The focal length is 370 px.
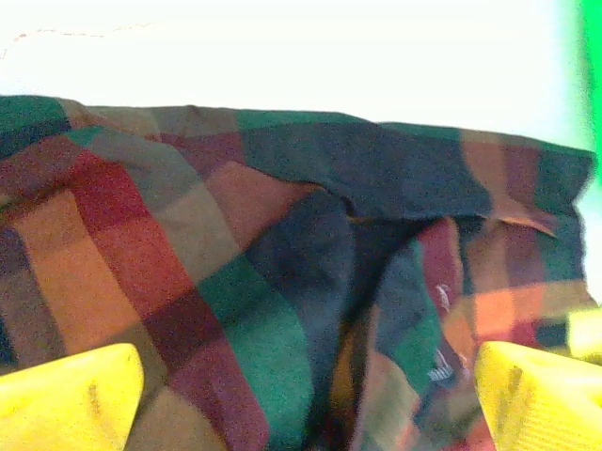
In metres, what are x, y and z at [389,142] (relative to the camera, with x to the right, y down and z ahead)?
(0.066, -0.062, 0.277)

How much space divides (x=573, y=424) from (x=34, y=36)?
0.26m

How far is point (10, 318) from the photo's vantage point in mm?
174

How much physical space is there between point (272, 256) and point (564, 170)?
338 mm

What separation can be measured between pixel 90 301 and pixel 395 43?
28.3 cm

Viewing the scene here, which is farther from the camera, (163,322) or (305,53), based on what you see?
(305,53)

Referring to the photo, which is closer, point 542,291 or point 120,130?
point 120,130

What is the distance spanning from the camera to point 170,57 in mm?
217

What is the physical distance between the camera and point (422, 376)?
0.27m

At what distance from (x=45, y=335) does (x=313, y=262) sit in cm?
13.9

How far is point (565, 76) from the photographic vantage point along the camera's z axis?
1.343ft

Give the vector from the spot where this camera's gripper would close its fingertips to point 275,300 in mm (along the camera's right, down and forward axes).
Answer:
(-16, 7, 110)

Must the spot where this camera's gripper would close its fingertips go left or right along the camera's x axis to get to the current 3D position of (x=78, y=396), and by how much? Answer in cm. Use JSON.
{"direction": "left", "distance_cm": 4.4}

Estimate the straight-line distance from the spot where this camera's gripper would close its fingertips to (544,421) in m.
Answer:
0.05

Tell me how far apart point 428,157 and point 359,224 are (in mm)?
85

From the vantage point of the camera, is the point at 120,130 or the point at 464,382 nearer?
the point at 120,130

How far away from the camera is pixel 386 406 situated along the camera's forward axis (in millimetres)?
245

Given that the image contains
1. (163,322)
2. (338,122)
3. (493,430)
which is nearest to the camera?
(493,430)

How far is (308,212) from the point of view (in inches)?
9.19

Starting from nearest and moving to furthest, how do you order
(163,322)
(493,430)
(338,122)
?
(493,430) → (163,322) → (338,122)

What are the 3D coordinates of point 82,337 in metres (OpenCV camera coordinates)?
(-0.107, 0.055, 0.179)

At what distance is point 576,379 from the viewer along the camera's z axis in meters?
0.07

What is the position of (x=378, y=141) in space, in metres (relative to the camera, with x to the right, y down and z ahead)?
(0.057, -0.061, 0.272)

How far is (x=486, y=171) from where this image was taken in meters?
0.33

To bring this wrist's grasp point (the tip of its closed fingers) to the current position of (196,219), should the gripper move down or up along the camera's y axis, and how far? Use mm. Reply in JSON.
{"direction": "up", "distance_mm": 38}

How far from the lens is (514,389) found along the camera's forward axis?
77mm

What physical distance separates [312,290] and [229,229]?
0.07 meters
